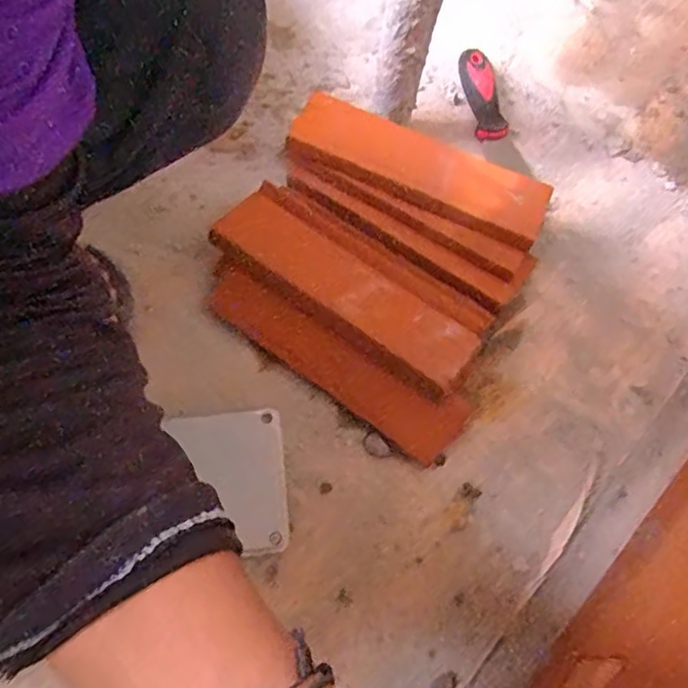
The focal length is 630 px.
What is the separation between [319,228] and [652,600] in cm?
38.3

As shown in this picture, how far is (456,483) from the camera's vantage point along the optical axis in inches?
19.98

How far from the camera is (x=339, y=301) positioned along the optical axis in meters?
0.502

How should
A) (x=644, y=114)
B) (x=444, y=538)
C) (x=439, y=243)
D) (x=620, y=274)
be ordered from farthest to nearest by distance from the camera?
1. (x=644, y=114)
2. (x=620, y=274)
3. (x=439, y=243)
4. (x=444, y=538)

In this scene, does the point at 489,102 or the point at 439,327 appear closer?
the point at 439,327

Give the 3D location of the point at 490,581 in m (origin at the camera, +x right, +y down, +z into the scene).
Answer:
(0.111, 0.179, 0.472)

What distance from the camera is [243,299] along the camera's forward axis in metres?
0.526

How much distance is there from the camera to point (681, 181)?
2.175 ft

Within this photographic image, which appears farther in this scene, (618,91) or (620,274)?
(618,91)

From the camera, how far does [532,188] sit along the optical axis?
1.786 feet

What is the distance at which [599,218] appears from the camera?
64.7 centimetres

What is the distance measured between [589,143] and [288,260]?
385mm

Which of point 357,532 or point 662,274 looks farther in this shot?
point 662,274

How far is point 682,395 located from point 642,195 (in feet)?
0.730

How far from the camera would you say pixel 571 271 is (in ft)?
2.013

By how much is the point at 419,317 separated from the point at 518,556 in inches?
7.84

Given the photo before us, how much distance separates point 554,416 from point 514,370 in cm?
5.4

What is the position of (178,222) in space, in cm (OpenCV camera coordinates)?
(-16.0, -11.8, 60.8)

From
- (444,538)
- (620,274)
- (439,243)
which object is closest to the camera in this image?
(444,538)

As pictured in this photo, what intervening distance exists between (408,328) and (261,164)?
25.8 centimetres

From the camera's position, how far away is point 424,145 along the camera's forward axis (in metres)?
0.562

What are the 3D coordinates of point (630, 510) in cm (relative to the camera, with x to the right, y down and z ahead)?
(23.9, 13.9, 52.1)

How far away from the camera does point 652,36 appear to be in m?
0.762
